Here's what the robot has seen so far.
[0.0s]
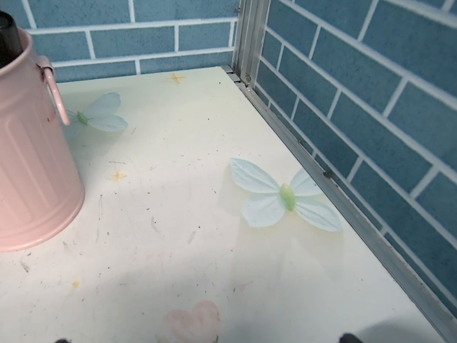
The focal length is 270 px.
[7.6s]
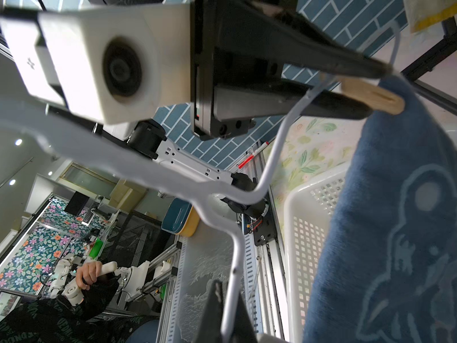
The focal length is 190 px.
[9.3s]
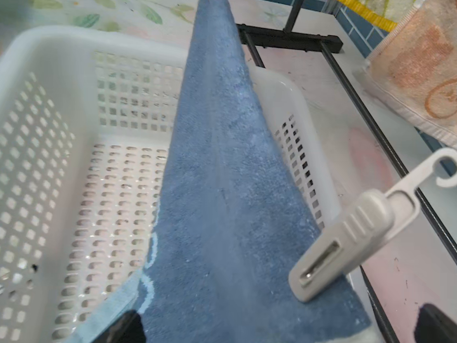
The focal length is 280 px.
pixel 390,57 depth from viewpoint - 23 centimeters
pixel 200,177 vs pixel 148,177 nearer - Pixel 200,177
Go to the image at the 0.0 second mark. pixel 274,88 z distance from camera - 44 centimeters
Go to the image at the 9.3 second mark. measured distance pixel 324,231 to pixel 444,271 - 40 centimeters
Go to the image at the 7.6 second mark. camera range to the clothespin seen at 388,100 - 10 centimeters
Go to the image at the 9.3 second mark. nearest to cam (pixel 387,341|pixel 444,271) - Pixel 387,341
